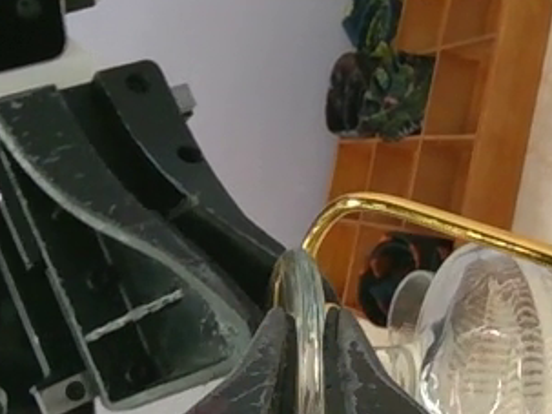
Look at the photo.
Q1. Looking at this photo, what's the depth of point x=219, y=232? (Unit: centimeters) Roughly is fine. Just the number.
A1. 20

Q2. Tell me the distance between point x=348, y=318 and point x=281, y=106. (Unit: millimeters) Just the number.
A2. 726

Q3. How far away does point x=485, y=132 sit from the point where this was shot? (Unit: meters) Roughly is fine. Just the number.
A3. 0.63

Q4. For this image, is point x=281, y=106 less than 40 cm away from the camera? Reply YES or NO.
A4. NO

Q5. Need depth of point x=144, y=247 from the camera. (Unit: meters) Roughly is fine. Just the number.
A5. 0.20

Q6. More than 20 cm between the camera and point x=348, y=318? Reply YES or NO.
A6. NO

